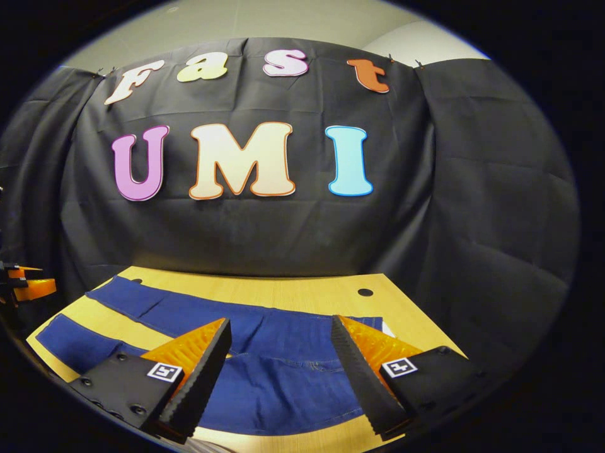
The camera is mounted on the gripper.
What distance is pixel (183,242) from the camera at, in cm? Tell me briefly. Depth: 59.7 cm.
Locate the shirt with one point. I can't see the shirt here.
How far is pixel (232,296) away from the jeans @ (286,371), in cm? Tell me briefly. Somewhere around 31.8 cm.
Give the pixel coordinates of the counter. (311,292)
